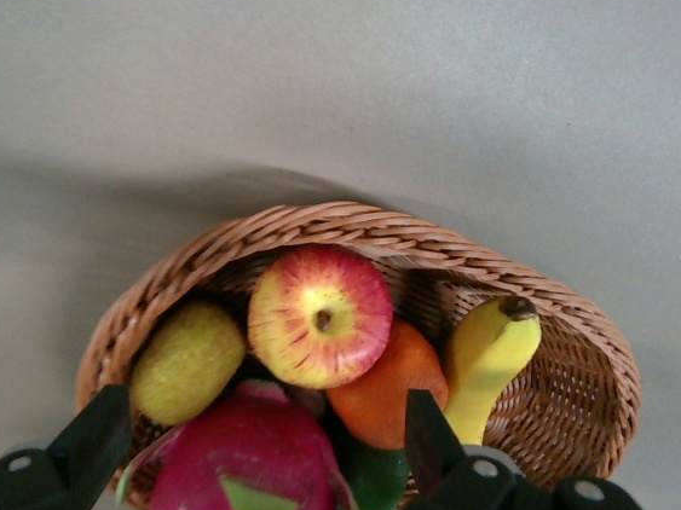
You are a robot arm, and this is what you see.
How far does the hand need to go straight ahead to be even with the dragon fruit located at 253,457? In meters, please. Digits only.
0.053

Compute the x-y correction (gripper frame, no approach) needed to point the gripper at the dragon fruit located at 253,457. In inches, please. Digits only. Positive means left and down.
(0.4, 1.8)

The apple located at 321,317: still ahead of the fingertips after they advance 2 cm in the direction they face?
Yes

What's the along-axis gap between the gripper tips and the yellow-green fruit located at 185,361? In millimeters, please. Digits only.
59

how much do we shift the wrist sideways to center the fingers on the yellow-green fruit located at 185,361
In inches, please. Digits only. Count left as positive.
1.7

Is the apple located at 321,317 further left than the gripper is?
No

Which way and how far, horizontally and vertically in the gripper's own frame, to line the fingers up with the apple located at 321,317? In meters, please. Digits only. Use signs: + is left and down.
(-0.021, -0.022)

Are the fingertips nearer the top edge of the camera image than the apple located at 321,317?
No

